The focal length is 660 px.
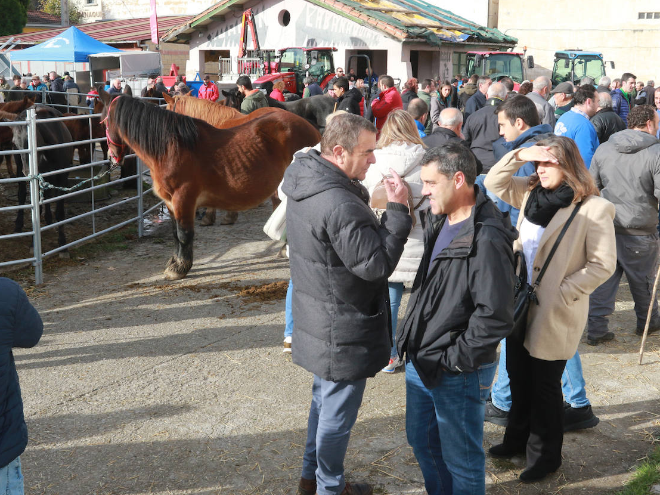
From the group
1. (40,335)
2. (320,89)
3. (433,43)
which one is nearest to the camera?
(40,335)

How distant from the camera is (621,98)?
12501 mm

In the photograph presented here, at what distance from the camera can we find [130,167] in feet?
36.2

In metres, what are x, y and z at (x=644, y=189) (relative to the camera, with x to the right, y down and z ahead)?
(2.51, -0.46, 5.32)

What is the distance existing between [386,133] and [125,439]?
7.96ft

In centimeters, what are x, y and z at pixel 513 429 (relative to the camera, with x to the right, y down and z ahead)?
(101, 100, 367)

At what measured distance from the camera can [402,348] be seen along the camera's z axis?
2.86 metres

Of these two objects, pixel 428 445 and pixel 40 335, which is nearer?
pixel 40 335

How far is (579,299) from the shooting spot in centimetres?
332

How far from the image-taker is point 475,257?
2587 mm

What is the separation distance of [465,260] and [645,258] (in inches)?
133

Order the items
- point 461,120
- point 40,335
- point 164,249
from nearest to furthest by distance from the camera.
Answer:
point 40,335, point 461,120, point 164,249

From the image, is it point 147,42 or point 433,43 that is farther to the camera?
point 147,42

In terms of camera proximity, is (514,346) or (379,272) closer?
(379,272)

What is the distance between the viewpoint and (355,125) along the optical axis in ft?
9.24

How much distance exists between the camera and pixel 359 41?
2496 centimetres

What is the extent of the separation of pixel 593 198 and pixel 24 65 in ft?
88.8

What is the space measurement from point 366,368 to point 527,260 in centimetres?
136

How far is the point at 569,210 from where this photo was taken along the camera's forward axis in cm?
331

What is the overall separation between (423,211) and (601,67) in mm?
21485

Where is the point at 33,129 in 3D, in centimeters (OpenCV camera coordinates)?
(-296, -118, 644)

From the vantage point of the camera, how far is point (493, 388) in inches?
166

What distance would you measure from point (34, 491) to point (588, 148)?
17.7 ft
